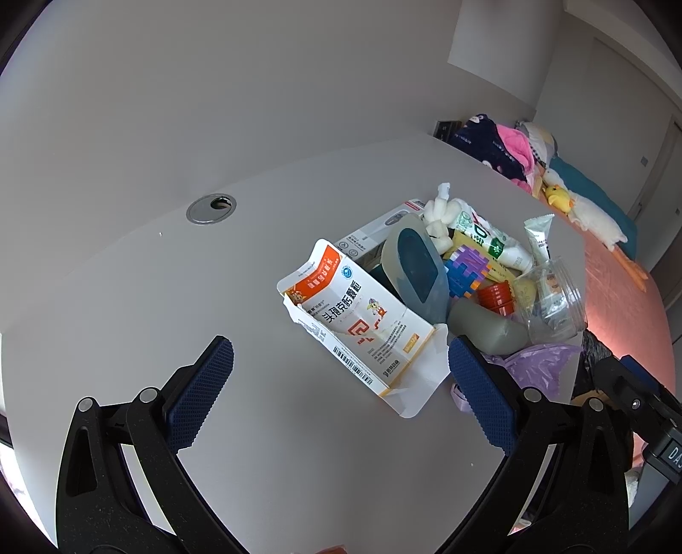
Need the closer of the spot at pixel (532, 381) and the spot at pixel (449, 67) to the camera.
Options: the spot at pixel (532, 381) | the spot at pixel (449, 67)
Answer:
the spot at pixel (532, 381)
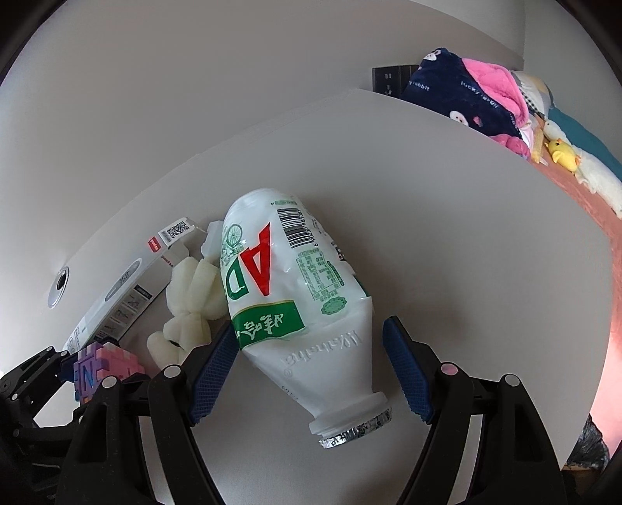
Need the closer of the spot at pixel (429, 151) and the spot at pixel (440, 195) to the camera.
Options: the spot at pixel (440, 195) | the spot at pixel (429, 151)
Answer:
the spot at pixel (440, 195)
